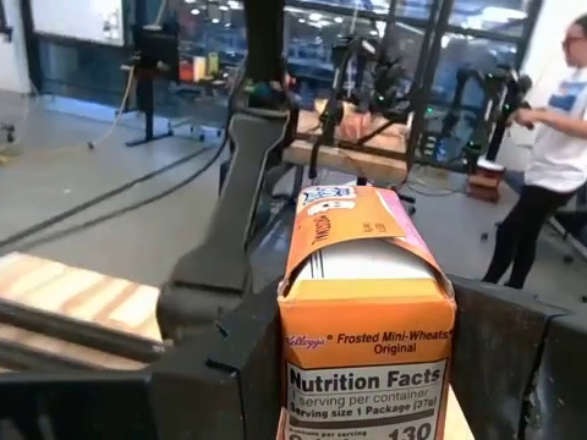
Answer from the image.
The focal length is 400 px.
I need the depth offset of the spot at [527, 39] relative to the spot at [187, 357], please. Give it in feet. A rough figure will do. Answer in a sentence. From the camera, the spot at [527, 39] is more distant than the spot at [187, 357] by 11 ft.
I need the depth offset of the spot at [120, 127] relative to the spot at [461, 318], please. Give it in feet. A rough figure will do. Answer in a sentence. From the camera, the spot at [120, 127] is more distant than the spot at [461, 318] by 15 ft.
